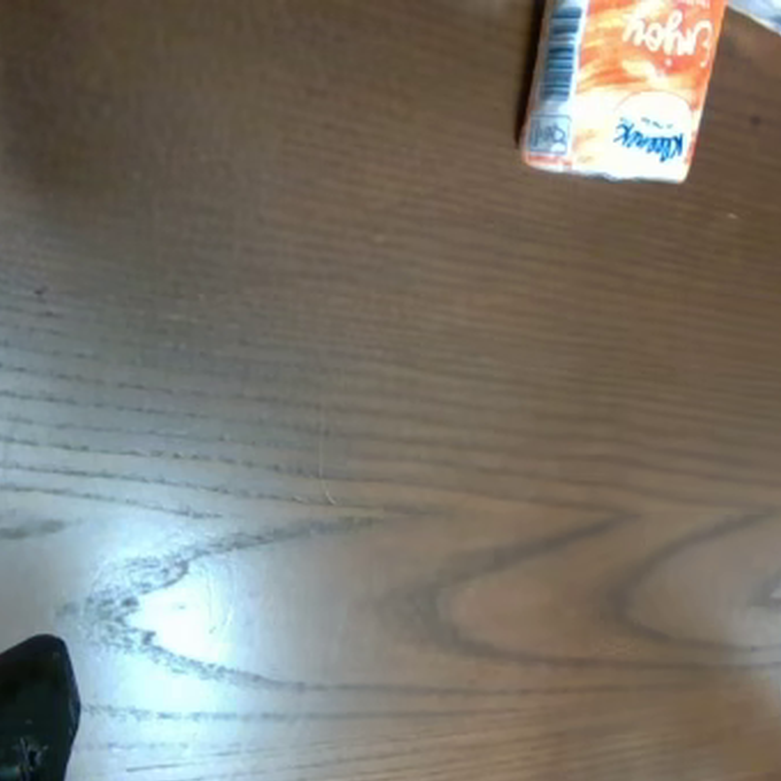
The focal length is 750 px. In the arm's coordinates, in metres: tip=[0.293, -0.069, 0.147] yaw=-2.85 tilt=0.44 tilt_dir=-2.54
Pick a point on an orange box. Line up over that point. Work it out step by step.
Orange box: pixel (628, 49)
Spot straight below the gripper: (213, 370)
Error right in the image ≈ 0.122 m
Error up in the image ≈ 0.096 m
Image right, in the arm's axes = (cos(yaw), sin(yaw)) = (cos(-2.85), sin(-2.85)) = (-0.958, -0.287)
Image up, in the arm's axes = (-sin(yaw), cos(yaw)) = (0.287, -0.958)
Move = error right × image right + error up × image up = 0.122 × (-0.958, -0.287) + 0.096 × (0.287, -0.958) = (-0.089, -0.127) m
New position = tip + move = (0.293, -0.069) + (-0.089, -0.127) = (0.204, -0.196) m
Length of the move = √((-0.089)² + (-0.127)²) = 0.155 m
Already lined up (within 0.02 m)? 0.155 ≥ 0.02, so no
